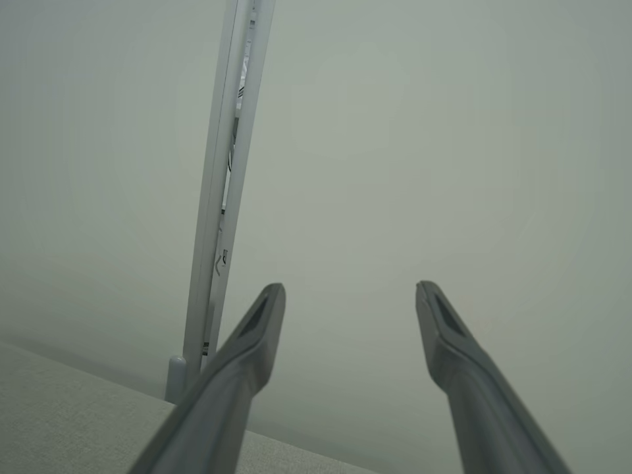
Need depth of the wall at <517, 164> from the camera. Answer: ~18.3 in
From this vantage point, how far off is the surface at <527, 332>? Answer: ~19.1 in
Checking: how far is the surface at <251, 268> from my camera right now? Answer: ~25.0 in
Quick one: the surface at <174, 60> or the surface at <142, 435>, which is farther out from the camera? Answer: the surface at <174, 60>
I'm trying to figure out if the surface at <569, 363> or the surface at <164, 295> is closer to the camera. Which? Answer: the surface at <569, 363>
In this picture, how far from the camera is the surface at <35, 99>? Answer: ~27.3 in
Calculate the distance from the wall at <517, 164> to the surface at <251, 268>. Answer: ~19.1 in
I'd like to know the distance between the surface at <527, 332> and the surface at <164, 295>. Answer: ~26.9 in
